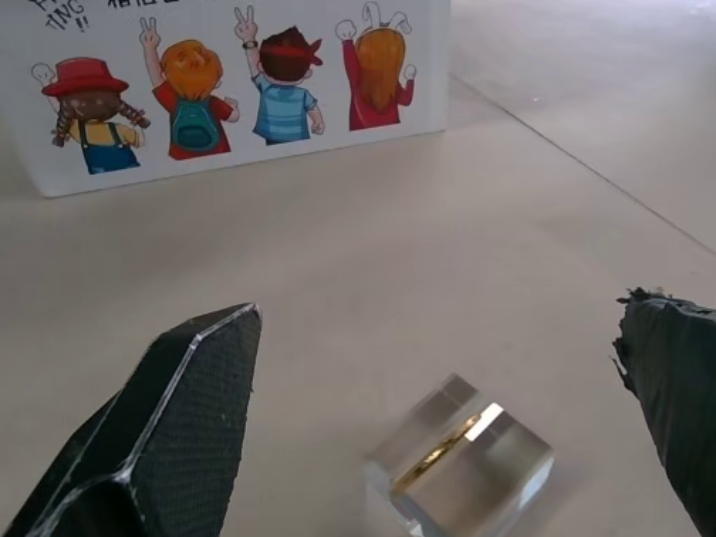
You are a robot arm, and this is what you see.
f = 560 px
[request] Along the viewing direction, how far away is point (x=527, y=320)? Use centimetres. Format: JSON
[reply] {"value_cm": 17.2}
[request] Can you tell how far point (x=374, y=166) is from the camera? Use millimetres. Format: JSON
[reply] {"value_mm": 235}
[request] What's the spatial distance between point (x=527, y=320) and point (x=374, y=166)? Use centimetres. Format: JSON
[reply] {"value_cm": 9.7}
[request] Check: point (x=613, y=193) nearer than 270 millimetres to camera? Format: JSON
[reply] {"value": true}
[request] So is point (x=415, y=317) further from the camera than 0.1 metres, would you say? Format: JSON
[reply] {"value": true}
